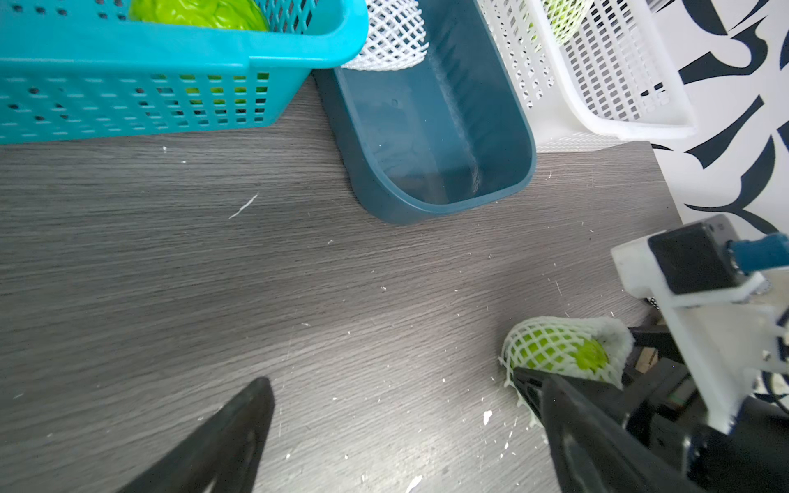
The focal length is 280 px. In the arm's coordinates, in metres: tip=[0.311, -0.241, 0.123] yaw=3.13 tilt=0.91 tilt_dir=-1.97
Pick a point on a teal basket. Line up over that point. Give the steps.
Teal basket: at (157, 91)
Going straight down, the gripper lands at: (331, 369)
Error right in the picture ≈ -0.106 m
Error up in the picture ≈ 0.121 m
Picture right, in the arm's axes = (cos(yaw), sin(yaw)) = (cos(3.13), sin(3.13)) = (-1.000, 0.012)
Picture up, in the arm's axes = (-sin(yaw), cos(yaw)) = (-0.012, -1.000)
Move = error right × picture right + error up × picture up = -0.106 × (-1.000, 0.012) + 0.121 × (-0.012, -1.000) = (0.105, -0.122) m
New position = tip + move = (0.311, -0.241) + (0.105, -0.122) = (0.416, -0.363) m
Distance to move = √(0.105² + (-0.122)²) = 0.161 m
Lined up before the move (within 0.02 m)? 0.161 ≥ 0.02, so no
